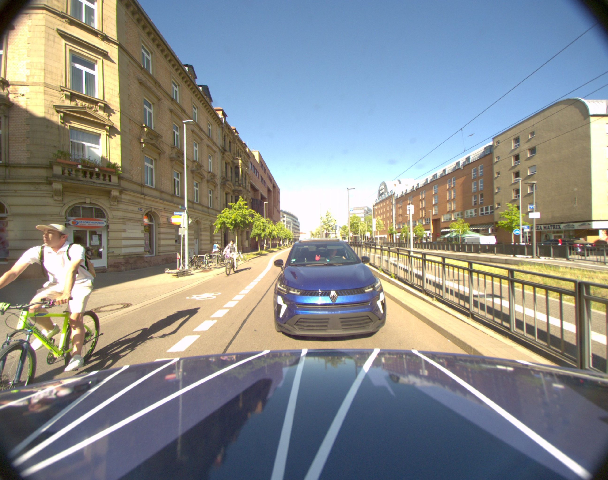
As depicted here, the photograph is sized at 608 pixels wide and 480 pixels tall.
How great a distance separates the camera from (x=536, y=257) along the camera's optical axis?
12831mm

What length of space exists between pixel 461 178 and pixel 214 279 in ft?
184

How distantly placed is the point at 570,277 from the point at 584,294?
154 inches

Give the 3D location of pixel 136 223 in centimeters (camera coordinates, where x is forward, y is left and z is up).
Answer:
(1290, 1021, 117)

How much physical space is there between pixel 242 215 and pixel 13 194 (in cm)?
1368

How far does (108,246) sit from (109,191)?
117 inches

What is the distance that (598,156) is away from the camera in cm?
2516

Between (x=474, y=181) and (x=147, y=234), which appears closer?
(x=147, y=234)

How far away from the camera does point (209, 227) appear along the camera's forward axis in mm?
22318

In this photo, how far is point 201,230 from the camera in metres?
20.9

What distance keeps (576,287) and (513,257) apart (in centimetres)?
923

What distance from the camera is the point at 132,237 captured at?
41.5 feet

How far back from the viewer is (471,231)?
3947cm

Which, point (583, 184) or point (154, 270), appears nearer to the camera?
point (154, 270)

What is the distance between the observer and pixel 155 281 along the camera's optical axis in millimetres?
9832

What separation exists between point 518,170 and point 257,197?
4588cm

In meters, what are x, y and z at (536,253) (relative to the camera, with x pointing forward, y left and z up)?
(12.79, -13.87, -0.64)

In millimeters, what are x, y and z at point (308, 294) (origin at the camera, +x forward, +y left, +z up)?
(2983, -47, -731)

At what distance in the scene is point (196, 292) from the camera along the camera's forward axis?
7.60 m

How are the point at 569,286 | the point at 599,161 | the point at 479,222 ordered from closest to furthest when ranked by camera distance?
1. the point at 569,286
2. the point at 599,161
3. the point at 479,222

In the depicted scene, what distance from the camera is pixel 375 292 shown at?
315 centimetres

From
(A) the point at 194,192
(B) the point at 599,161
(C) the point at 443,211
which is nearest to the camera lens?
(A) the point at 194,192

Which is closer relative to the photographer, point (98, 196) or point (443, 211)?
point (98, 196)
